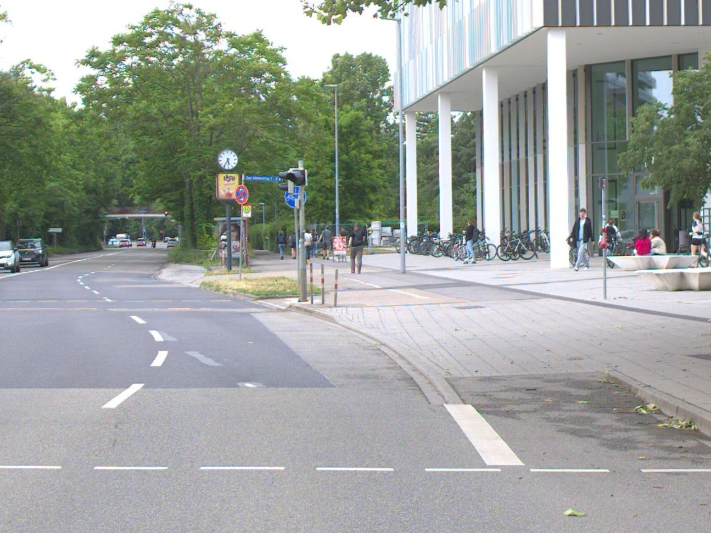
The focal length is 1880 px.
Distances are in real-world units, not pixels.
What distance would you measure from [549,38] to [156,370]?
4820 centimetres

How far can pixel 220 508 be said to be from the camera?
10.4m

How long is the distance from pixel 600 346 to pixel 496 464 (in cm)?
1132

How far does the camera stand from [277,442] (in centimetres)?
1375

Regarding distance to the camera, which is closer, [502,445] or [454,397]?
[502,445]

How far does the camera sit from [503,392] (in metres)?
18.1

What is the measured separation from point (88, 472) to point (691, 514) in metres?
3.90

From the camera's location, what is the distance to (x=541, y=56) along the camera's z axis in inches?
2952

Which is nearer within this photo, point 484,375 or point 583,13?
point 484,375

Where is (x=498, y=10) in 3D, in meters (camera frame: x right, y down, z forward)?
(5.70, -10.13, 74.79)

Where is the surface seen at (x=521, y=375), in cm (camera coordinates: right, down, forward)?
(175, 114, 1982)

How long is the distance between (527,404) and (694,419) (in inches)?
71.6

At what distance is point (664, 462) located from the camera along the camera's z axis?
12.9 meters

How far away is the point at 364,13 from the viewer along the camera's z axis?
770 inches

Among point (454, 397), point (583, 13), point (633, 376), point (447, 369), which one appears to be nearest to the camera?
point (454, 397)

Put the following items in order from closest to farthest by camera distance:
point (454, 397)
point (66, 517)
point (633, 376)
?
point (66, 517) < point (454, 397) < point (633, 376)

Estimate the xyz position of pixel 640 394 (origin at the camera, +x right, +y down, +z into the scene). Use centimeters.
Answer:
(269, 120, 1783)

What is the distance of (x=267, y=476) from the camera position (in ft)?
38.8

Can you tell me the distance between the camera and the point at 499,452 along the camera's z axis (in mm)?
13286

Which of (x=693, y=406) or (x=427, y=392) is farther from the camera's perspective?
(x=427, y=392)

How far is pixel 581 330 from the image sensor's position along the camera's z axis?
2758 cm

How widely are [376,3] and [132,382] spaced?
15.2 feet

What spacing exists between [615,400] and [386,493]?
6.60m
